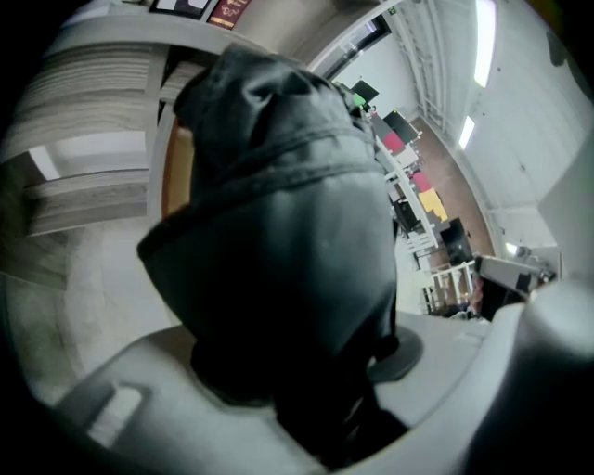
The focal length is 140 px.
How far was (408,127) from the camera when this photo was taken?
5.002 ft

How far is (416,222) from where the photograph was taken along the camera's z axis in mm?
1887

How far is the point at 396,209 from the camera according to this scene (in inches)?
79.52

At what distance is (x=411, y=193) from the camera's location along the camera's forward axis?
165.3 cm

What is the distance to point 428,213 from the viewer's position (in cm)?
156.9

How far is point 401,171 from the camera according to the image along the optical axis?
1.731 meters

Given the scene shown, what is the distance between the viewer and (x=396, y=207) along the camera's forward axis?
2.021 metres

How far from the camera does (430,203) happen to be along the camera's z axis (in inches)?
58.83

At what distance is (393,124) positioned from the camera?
167.3 centimetres
